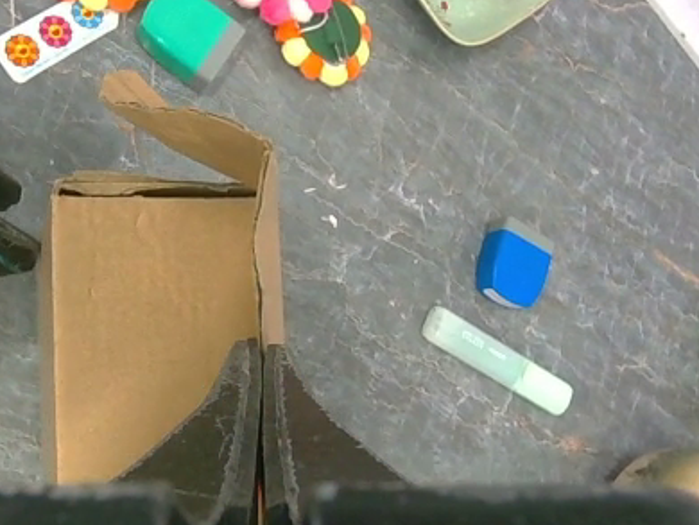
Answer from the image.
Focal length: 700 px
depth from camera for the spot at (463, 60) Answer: The camera is separated from the spot at (463, 60) by 498 millimetres.
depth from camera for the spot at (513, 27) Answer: The camera is separated from the spot at (513, 27) by 525 millimetres.
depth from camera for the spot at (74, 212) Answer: The camera is separated from the spot at (74, 212) by 175 millimetres.
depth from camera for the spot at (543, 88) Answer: The camera is separated from the spot at (543, 88) by 530 millimetres.
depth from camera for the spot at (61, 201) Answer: The camera is separated from the spot at (61, 201) by 174 millimetres.
